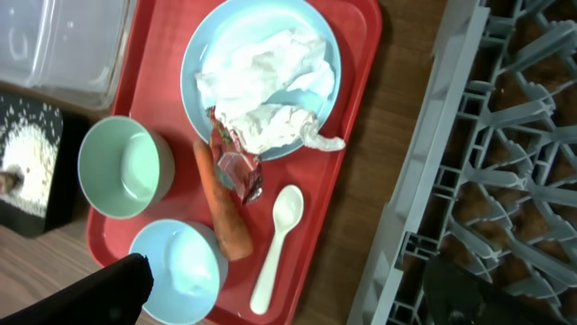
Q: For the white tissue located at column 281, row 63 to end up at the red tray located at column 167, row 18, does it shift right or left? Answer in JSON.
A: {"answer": "left"}
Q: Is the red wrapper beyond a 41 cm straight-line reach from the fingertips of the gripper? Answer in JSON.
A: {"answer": false}
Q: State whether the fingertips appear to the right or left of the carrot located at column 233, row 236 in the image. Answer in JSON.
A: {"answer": "right"}
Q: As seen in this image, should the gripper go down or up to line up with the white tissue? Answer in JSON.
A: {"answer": "up"}
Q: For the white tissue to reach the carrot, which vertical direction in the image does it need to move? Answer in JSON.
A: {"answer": "down"}
